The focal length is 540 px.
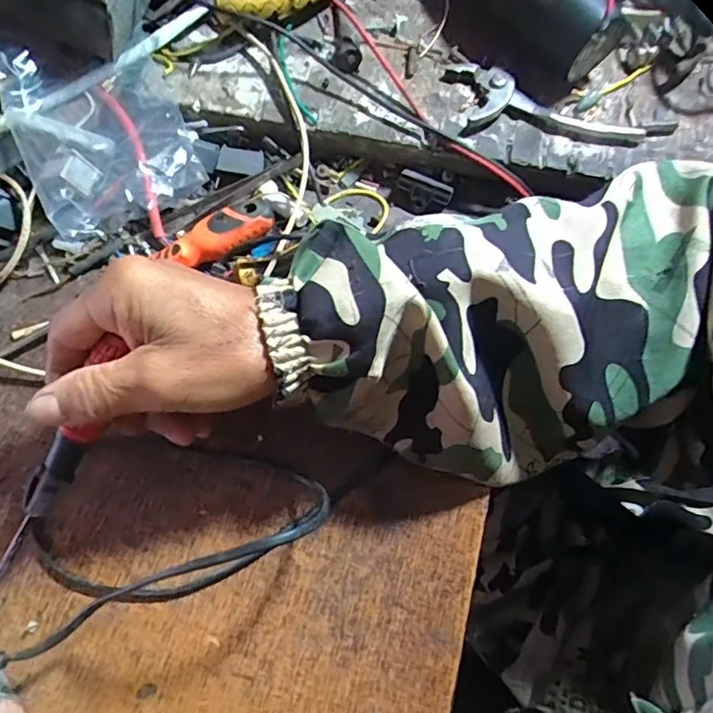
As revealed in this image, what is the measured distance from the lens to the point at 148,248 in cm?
35.9

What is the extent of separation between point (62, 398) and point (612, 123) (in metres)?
0.374

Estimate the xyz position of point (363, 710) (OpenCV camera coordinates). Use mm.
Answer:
(3, 182, 279)

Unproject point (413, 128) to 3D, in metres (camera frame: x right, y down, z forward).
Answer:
(0.037, -0.148, 0.352)

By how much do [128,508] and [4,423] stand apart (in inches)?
3.70

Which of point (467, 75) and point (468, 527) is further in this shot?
point (467, 75)

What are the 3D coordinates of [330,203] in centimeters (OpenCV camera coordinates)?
(-1.8, -10.5, 37.1)

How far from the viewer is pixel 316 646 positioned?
11.32 inches

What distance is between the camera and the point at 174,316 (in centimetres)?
23.5

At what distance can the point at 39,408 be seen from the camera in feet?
0.792

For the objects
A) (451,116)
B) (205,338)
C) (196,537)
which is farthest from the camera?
(451,116)

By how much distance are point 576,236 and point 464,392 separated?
0.348ft

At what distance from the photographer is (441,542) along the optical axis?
305mm

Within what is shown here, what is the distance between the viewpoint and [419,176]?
0.360 m

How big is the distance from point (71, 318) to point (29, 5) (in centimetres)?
24.1

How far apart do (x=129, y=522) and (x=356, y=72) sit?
1.050 feet

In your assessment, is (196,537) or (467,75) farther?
(467,75)

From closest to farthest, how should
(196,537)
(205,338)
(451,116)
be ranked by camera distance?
(205,338)
(196,537)
(451,116)

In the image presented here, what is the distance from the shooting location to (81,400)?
23.6cm

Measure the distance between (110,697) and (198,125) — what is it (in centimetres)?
34.3

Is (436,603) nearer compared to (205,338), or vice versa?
(205,338)

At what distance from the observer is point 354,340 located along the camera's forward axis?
235 millimetres

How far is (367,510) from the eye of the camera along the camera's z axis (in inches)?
12.19
